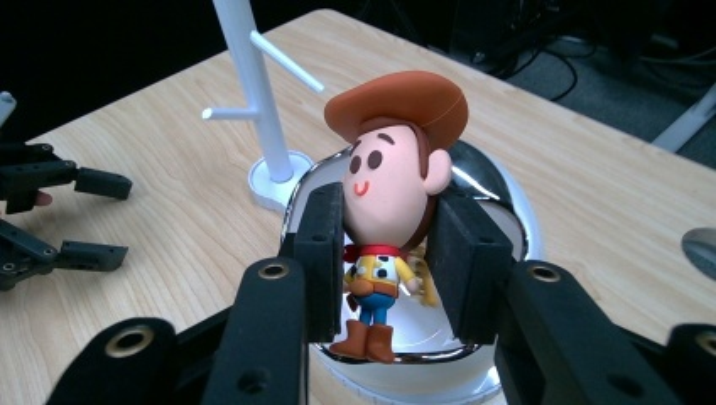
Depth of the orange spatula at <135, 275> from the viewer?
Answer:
not found
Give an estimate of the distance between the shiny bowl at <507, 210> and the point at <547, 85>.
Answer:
151 centimeters
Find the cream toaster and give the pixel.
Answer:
not in frame
